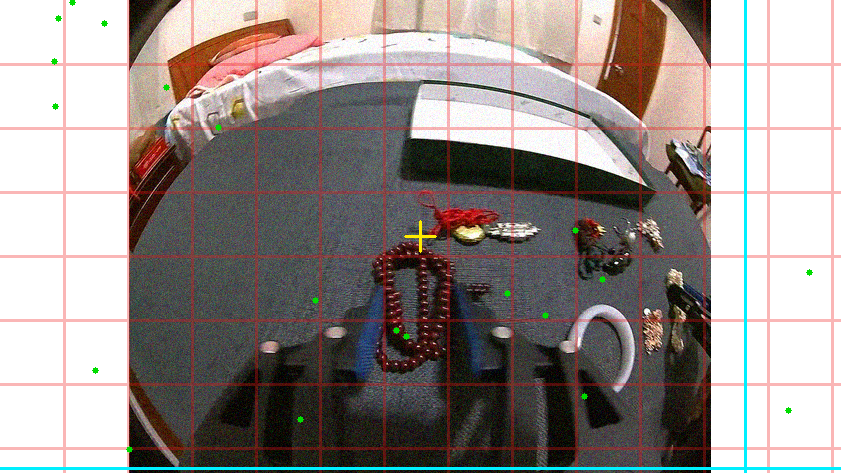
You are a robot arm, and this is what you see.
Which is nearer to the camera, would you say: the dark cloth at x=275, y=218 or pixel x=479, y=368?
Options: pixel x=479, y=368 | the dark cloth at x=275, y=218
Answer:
pixel x=479, y=368
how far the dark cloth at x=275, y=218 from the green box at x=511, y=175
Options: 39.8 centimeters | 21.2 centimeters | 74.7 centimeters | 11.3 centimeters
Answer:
21.2 centimeters
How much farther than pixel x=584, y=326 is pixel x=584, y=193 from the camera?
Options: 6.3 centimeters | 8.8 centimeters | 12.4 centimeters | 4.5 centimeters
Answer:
8.8 centimeters
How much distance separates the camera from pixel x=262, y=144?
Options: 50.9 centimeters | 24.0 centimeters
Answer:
24.0 centimeters
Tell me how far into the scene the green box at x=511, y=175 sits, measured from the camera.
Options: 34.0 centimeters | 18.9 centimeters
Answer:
18.9 centimeters
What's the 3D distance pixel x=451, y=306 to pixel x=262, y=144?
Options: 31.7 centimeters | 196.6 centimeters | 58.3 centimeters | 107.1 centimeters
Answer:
31.7 centimeters
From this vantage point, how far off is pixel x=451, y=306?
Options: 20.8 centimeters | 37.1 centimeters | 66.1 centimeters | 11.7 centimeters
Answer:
11.7 centimeters
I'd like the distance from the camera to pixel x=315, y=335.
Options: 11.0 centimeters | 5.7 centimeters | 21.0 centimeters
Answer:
11.0 centimeters
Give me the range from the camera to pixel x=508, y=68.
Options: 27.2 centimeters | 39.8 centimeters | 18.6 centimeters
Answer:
39.8 centimeters
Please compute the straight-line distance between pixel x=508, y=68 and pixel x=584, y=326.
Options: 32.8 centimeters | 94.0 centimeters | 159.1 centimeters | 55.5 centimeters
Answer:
55.5 centimeters
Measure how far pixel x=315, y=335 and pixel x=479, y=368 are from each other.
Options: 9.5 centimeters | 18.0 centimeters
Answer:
9.5 centimeters
